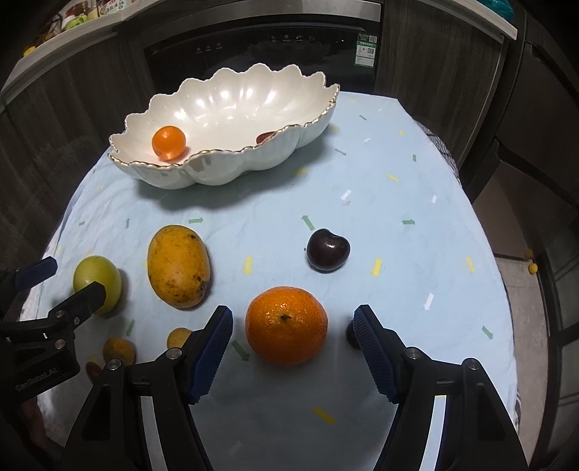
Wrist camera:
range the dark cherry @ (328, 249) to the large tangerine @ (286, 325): 0.06 m
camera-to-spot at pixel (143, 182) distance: 0.23 m
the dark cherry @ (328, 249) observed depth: 0.15 m
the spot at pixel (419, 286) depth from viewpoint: 0.15 m
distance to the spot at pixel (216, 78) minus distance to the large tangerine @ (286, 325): 0.17 m
